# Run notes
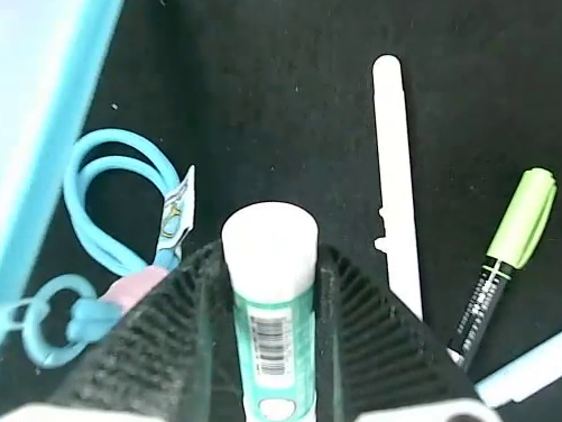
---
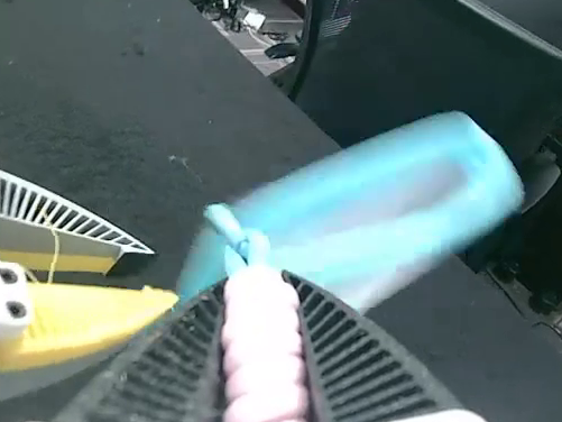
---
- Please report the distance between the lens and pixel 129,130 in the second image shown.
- 454 millimetres.
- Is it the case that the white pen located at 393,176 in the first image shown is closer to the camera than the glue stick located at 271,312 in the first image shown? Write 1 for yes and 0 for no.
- 0
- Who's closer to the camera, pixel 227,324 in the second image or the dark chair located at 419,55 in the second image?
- Pixel 227,324 in the second image.
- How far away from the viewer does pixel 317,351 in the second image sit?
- 103 millimetres.
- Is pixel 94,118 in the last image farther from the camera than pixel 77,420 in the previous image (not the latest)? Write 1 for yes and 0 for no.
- 1
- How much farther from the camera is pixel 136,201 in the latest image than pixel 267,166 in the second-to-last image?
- 181 millimetres.
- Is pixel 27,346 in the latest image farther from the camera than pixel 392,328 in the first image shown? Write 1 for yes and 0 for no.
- 1
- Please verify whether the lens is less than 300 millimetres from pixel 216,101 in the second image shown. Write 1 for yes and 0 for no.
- 0
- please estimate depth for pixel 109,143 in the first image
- 229 millimetres.
